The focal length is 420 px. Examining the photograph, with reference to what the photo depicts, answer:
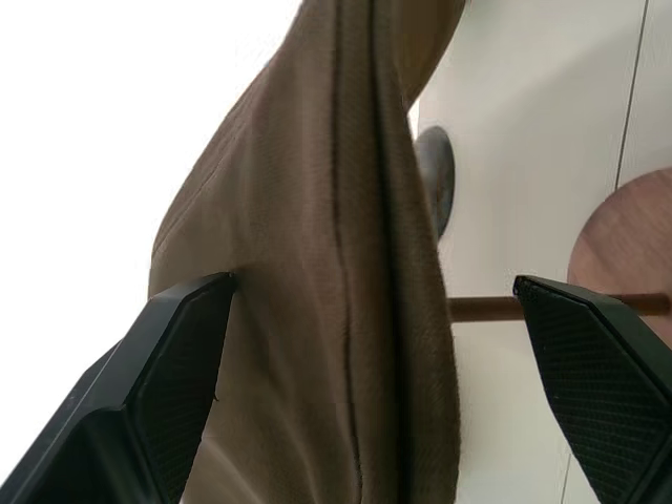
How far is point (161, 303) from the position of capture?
0.076 m

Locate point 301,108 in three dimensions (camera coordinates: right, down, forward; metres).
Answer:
(-0.006, -0.027, 0.076)

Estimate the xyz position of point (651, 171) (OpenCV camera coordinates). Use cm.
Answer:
(18.1, -4.7, 23.4)

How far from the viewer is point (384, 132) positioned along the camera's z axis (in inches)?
2.64

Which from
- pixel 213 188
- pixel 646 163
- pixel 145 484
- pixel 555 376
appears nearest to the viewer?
pixel 145 484

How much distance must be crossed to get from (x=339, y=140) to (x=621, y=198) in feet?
0.850

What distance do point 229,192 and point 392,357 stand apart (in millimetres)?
63

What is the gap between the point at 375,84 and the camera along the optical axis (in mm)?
67

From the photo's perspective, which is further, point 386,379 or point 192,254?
point 192,254

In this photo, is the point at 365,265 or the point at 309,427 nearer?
the point at 365,265

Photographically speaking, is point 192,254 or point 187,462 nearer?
point 187,462

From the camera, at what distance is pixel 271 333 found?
98 millimetres

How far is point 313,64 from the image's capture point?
2.81 inches

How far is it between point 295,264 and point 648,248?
0.790ft

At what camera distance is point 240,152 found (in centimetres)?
10.2

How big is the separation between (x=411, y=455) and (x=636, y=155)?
10.71 inches

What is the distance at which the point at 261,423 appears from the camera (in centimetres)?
10.7

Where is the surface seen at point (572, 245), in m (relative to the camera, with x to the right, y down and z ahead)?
(0.175, -0.006, 0.305)

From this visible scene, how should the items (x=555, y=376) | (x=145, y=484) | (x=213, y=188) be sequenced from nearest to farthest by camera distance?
(x=145, y=484)
(x=555, y=376)
(x=213, y=188)

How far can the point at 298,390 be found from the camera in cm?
9.2

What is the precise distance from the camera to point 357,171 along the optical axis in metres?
0.067

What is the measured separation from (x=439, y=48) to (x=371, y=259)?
0.061 m
